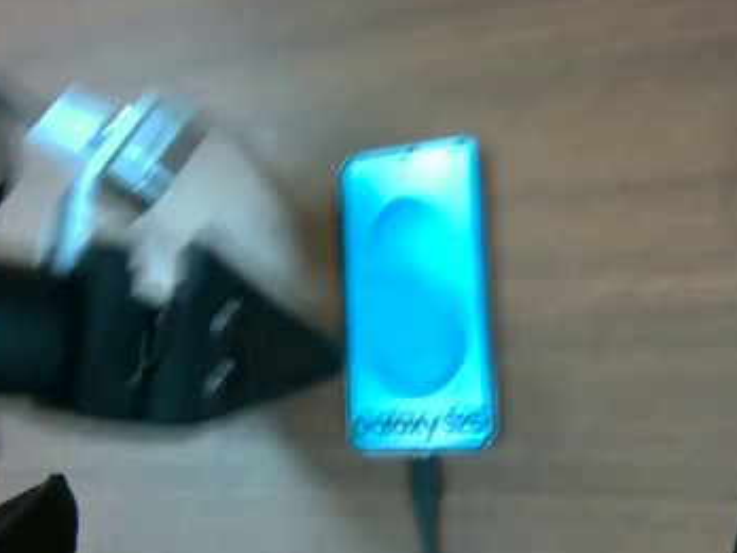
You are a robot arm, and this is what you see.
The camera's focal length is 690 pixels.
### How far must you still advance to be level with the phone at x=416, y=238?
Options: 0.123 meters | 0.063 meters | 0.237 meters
0.237 meters

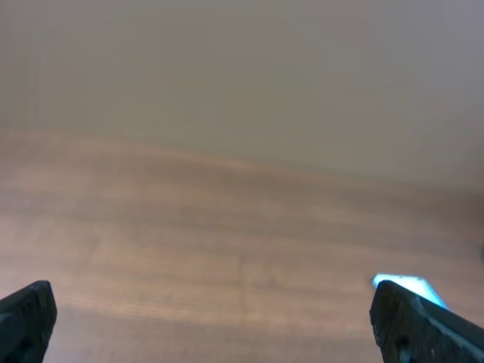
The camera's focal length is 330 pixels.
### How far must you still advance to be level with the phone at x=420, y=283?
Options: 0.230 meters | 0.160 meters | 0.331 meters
0.230 meters

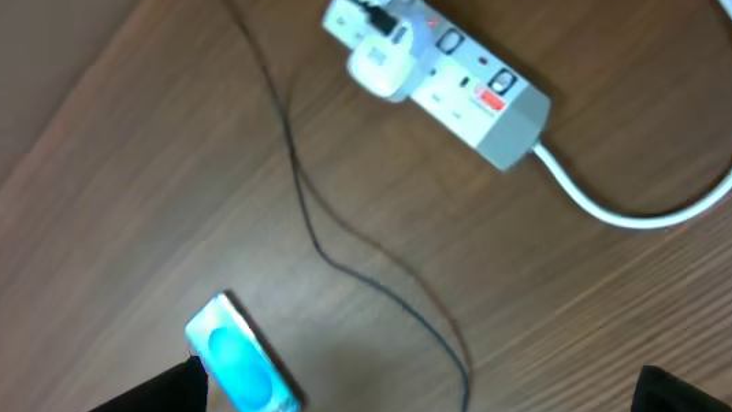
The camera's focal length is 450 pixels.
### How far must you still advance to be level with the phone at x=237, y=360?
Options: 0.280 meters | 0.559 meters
0.280 meters

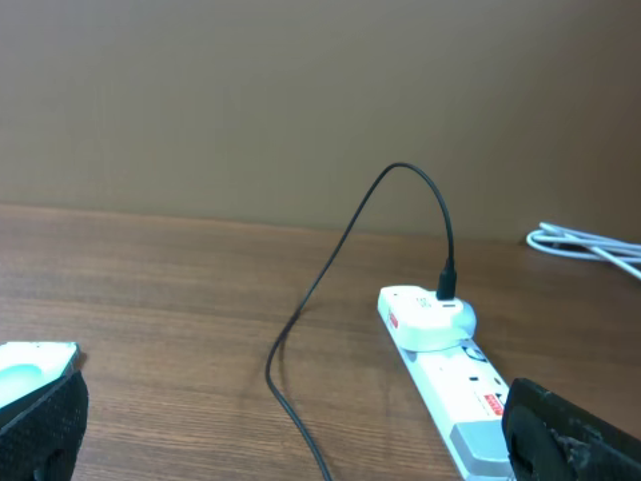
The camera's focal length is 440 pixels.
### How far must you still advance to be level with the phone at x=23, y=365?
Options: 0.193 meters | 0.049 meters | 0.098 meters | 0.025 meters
0.193 meters

